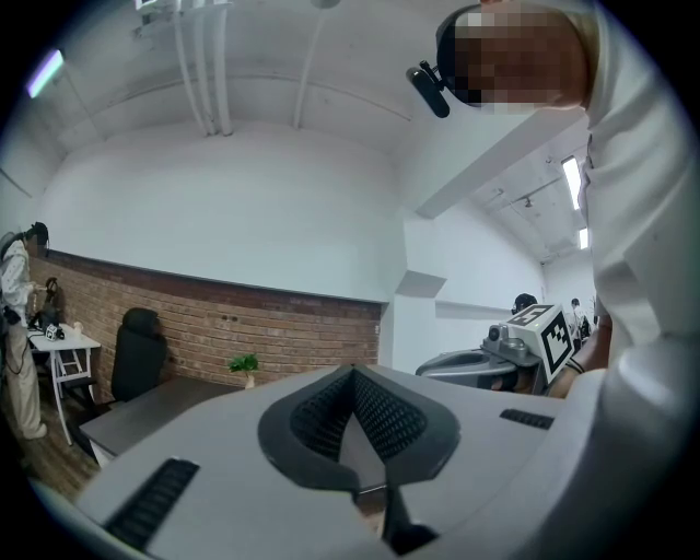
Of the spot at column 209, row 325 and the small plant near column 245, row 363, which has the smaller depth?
That's the small plant near column 245, row 363.
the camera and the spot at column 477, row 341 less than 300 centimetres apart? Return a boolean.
True
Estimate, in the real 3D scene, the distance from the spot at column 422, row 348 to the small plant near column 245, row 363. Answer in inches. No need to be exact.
About 47 inches apart.
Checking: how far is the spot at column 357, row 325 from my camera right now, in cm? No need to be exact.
Looks like 124 centimetres.
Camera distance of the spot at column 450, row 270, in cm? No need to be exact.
The camera is 148 centimetres from the spot at column 450, row 270.
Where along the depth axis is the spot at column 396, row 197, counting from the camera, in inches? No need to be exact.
Depth: 59 inches.
